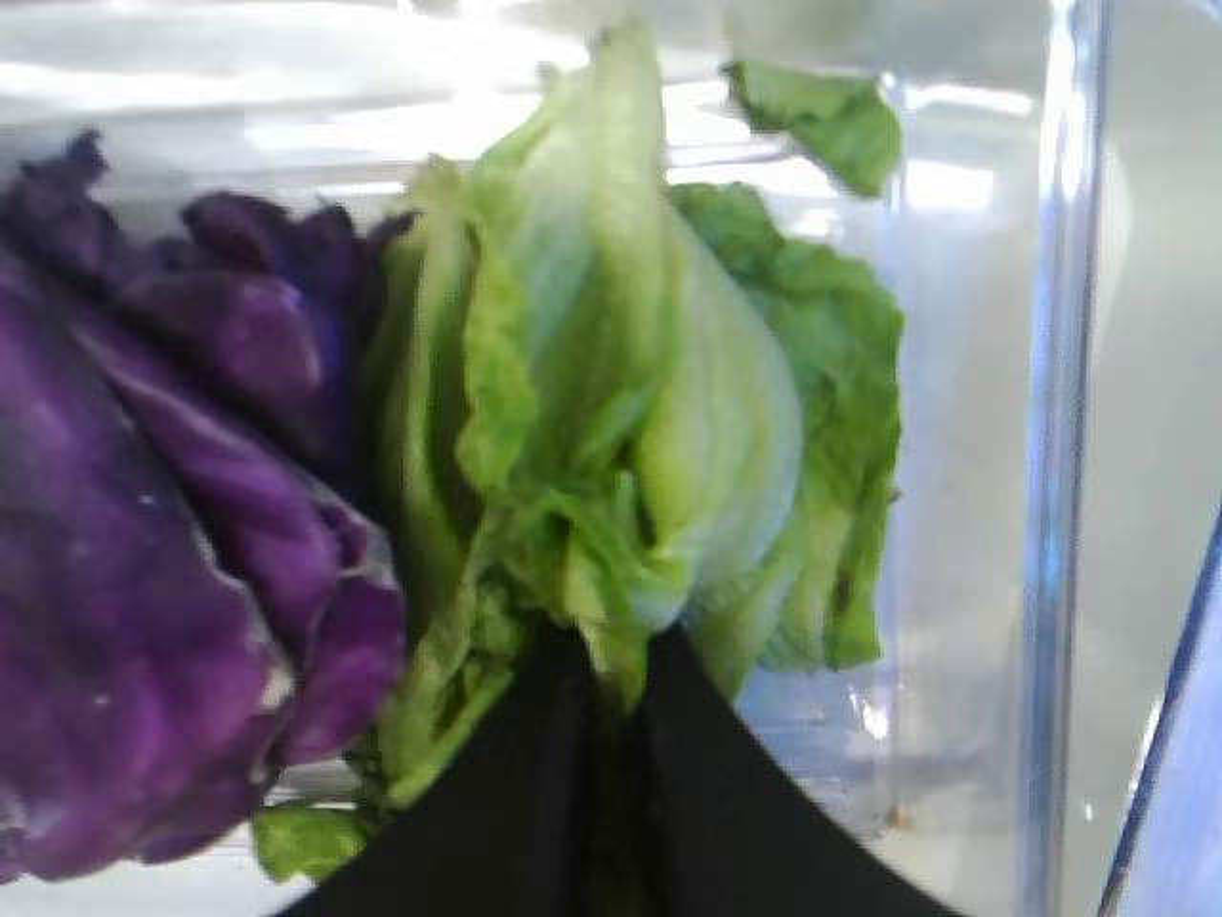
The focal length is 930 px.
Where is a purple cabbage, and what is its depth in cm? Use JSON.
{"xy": [153, 574], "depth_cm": 10.6}
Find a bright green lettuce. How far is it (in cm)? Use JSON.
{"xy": [611, 421], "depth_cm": 10.3}
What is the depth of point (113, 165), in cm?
13.3
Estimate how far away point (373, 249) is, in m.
0.12
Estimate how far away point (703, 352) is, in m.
0.11
